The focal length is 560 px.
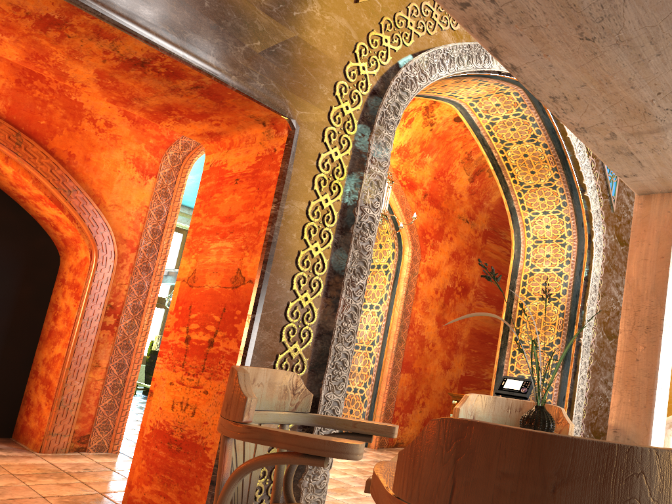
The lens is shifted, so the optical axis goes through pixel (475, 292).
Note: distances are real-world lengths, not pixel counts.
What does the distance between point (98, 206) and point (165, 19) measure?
336 centimetres

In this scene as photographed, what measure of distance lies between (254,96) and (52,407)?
396 cm

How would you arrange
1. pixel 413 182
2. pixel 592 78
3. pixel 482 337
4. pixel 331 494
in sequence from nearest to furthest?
pixel 592 78
pixel 331 494
pixel 413 182
pixel 482 337

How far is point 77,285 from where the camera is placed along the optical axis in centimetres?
557

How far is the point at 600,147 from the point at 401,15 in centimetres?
243

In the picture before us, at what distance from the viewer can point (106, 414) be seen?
5662 millimetres

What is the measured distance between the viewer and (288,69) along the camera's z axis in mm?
3586

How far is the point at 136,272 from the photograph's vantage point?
5841 mm

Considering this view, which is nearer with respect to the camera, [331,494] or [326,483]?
[326,483]

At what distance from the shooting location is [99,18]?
2.76m

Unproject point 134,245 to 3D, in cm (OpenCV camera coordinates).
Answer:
(-352, -49, 584)

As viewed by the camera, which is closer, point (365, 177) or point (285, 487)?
point (285, 487)

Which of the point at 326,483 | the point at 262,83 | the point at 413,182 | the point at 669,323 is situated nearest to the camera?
the point at 669,323

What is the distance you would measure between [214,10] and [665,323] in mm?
3137

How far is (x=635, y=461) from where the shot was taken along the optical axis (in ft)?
3.02

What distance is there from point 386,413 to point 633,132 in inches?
277

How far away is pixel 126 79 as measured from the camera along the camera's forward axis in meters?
3.38

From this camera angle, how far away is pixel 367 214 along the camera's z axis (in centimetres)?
401

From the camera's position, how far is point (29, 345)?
5.82 meters

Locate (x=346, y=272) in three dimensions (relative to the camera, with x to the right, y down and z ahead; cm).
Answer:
(-87, -14, 389)

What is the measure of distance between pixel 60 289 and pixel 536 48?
5947 millimetres

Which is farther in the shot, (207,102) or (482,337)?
(482,337)

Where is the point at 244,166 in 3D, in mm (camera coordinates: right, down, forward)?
(-1597, -879, 3908)
